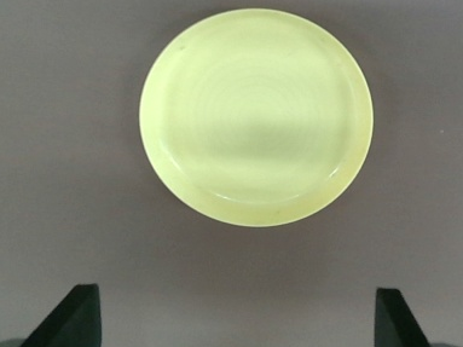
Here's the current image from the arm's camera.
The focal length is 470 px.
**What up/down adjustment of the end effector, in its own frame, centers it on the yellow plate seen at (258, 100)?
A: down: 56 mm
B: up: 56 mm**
B

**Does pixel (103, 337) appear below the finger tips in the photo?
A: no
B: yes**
B

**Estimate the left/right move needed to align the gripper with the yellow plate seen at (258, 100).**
Right: 1 mm

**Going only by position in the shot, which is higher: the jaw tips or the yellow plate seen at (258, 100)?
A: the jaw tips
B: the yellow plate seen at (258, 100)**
B

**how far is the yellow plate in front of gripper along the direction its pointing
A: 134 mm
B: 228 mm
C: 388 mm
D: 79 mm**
B

